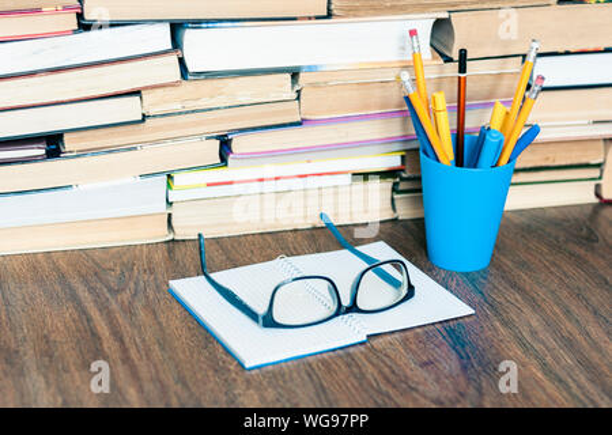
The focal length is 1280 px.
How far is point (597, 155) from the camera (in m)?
1.208
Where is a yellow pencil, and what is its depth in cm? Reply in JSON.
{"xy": [521, 89], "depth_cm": 107.4}
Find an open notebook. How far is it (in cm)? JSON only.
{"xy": [317, 335], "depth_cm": 98.5}
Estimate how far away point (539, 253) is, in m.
1.137
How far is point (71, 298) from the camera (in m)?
1.051
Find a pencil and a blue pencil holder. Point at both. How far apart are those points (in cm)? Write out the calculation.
Pencil: at (461, 106), depth ≈ 109.1 cm
Blue pencil holder: at (463, 211), depth ≈ 107.8 cm
Offset in the image plane ≈ 9.0 cm
Depth offset = 109.1 − 107.8 = 1.3 cm
Straight-line distance = √(offset in the image plane² + depth offset²) = √(9.0² + 1.3²) = 9.1 cm
